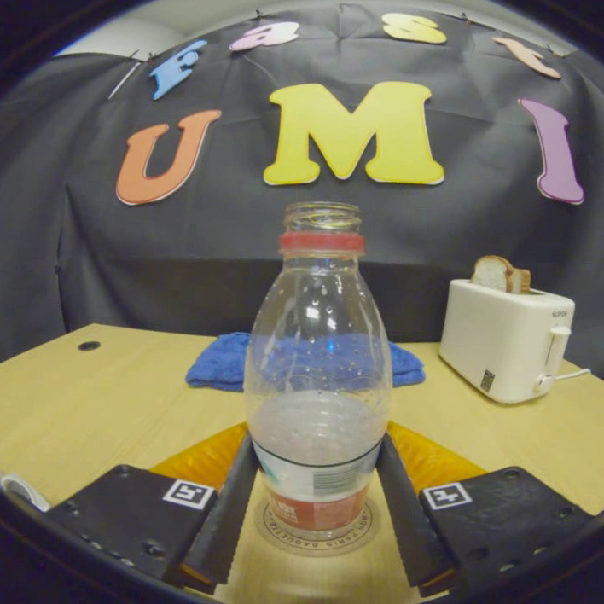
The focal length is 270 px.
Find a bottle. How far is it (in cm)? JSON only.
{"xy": [316, 380], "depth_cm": 9.0}
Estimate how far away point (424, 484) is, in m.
0.073
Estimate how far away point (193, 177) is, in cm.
51.1
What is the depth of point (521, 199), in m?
0.378
